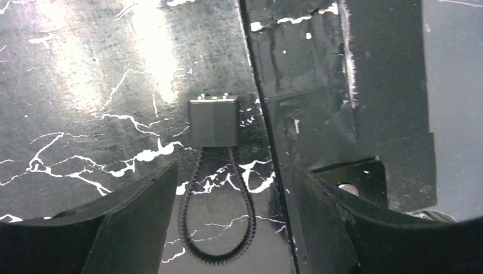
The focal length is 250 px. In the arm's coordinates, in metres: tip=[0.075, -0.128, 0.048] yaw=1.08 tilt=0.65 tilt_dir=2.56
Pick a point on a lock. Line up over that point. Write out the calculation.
Lock: at (214, 122)
Going straight down, the gripper lands at: (230, 152)
Gap right in the image ~ -0.011 m
Gap up in the image ~ 0.026 m
Image right, in the arm's axes = (cos(yaw), sin(yaw)) = (cos(1.08), sin(1.08)) = (0.471, 0.882)
Image up, in the arm's axes = (-sin(yaw), cos(yaw)) = (-0.882, 0.471)
Move = gap right * image right + gap up * image up = -0.011 * (0.471, 0.882) + 0.026 * (-0.882, 0.471) = (-0.028, 0.003) m
Target = tip + move = (0.075, -0.128) + (-0.028, 0.003) = (0.047, -0.125) m
Length of the move = sqrt((-0.028)**2 + 0.003**2) = 0.028 m
Lined up to begin with (within 0.02 m)? 0.028 >= 0.02, so no
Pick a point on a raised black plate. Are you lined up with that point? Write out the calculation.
Raised black plate: at (319, 85)
Going straight down, the gripper lands at: (230, 152)
Gap right in the image ~ 0.064 m
Gap up in the image ~ 0.049 m
Image right, in the arm's axes = (cos(yaw), sin(yaw)) = (cos(1.08), sin(1.08)) = (0.471, 0.882)
Image up, in the arm's axes = (-sin(yaw), cos(yaw)) = (-0.882, 0.471)
Move = gap right * image right + gap up * image up = 0.064 * (0.471, 0.882) + 0.049 * (-0.882, 0.471) = (-0.013, 0.080) m
Target = tip + move = (0.075, -0.128) + (-0.013, 0.080) = (0.062, -0.048) m
Length of the move = sqrt((-0.013)**2 + 0.080**2) = 0.081 m
Lined up (within 0.02 m)? 0.081 >= 0.02, so no
